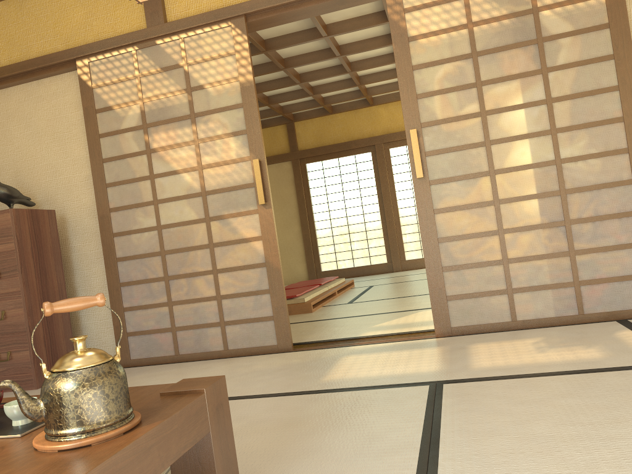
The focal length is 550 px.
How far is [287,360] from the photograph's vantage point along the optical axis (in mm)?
3314

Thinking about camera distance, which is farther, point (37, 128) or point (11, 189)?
point (37, 128)

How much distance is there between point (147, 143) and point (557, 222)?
274 centimetres

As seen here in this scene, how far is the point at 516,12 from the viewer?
3.24 m

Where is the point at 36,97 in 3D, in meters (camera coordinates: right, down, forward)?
(-2.14, -1.07, 4.19)

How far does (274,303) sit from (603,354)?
197cm

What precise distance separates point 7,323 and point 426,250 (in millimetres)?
2764

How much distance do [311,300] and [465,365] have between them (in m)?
3.14

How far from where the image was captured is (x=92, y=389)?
1.12m

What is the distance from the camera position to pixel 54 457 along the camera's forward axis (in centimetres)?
106

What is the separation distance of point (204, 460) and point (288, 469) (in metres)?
0.37

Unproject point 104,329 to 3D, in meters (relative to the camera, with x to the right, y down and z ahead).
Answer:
(-1.58, 0.69, 4.09)

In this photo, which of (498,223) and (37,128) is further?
(37,128)

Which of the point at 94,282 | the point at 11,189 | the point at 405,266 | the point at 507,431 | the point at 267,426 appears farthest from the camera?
the point at 405,266

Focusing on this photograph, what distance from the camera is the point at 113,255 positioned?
155 inches

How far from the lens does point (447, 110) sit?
3.36 m

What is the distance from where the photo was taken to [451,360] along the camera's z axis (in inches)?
108

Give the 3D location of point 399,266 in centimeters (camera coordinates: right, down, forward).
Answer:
(142, 50, 938)

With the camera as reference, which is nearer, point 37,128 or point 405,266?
point 37,128

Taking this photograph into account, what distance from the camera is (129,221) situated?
3.91m

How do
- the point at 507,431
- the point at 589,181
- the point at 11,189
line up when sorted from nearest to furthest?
1. the point at 507,431
2. the point at 589,181
3. the point at 11,189

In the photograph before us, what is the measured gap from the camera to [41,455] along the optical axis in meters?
1.08

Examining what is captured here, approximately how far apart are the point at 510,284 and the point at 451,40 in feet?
5.01
